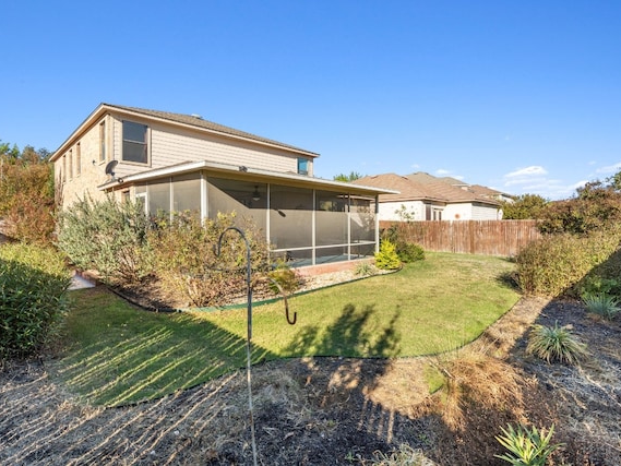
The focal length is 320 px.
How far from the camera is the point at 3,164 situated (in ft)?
84.6

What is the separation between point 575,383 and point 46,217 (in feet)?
55.3

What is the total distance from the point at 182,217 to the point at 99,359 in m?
3.28

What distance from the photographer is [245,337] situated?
5101 mm

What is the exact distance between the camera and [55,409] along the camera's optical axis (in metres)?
3.17

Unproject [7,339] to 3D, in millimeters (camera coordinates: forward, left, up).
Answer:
(4028, 3685, -1304)

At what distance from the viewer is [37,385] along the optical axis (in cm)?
367

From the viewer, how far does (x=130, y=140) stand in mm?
12147

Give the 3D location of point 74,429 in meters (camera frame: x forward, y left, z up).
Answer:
(2.85, 2.04, -1.71)

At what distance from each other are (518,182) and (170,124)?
39.2 metres

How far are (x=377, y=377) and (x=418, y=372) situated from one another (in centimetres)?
54

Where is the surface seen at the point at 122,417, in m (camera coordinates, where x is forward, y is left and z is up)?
(3.00, 1.72, -1.70)

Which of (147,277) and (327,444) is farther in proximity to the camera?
(147,277)

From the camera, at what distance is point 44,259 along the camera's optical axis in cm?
490

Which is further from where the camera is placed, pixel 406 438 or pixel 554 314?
pixel 554 314

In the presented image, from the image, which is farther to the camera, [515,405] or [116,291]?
[116,291]

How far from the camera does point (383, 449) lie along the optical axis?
2512 mm

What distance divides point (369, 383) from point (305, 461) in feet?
4.49

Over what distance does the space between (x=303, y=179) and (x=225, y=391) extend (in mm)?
6971

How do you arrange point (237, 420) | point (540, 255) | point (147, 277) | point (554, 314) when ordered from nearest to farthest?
point (237, 420) → point (554, 314) → point (540, 255) → point (147, 277)

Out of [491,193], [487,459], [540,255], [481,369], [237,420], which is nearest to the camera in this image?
[487,459]

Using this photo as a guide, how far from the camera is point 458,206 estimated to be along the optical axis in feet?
80.9

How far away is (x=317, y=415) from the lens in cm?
295
